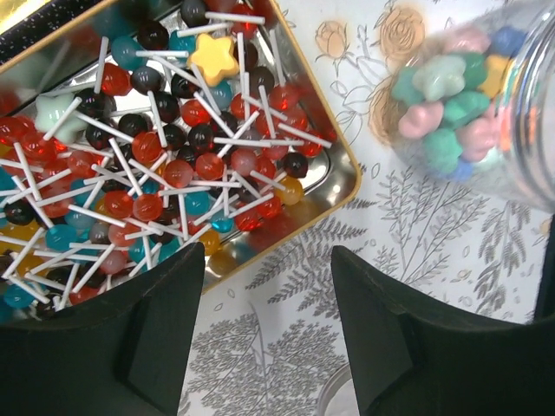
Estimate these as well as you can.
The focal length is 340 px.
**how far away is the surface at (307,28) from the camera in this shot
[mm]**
It's 177 mm away.

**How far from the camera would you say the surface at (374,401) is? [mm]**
90 mm.

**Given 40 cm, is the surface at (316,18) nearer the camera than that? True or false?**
True

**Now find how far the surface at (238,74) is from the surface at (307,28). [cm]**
The distance is about 4.8 cm.

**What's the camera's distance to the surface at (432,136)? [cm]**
Its depth is about 17.7 cm.

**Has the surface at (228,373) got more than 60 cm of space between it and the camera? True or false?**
False

